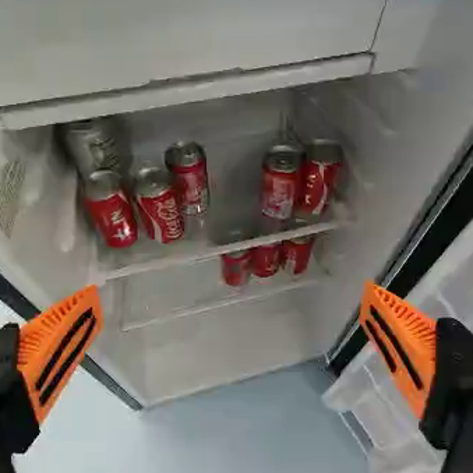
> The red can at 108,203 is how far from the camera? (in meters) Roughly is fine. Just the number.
0.42
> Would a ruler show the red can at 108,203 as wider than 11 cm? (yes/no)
no
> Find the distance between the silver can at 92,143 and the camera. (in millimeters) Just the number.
419
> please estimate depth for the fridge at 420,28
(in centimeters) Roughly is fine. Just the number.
30
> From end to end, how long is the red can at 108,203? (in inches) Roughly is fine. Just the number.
4
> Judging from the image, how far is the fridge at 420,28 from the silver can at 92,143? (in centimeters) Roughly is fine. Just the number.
38
